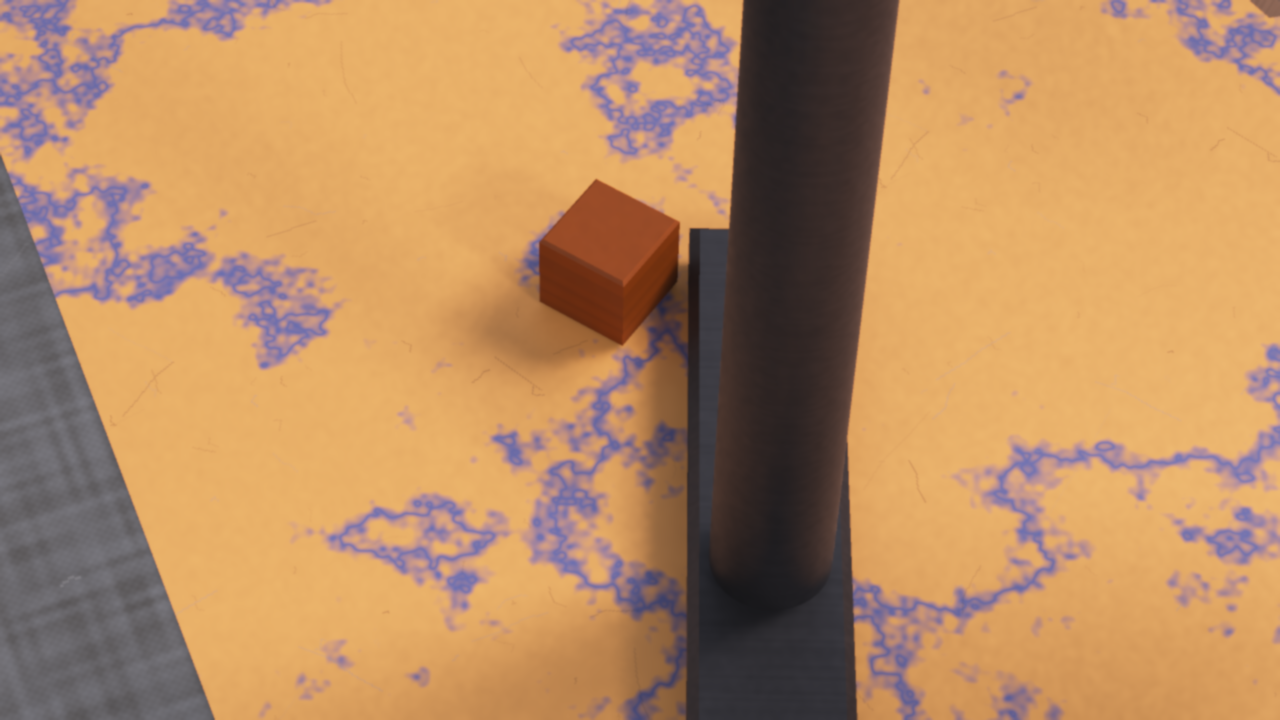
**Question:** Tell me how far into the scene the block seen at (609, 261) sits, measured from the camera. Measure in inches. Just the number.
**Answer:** 23.0

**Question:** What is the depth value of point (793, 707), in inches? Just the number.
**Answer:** 21.0

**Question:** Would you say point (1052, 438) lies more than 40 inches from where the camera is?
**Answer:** Nope

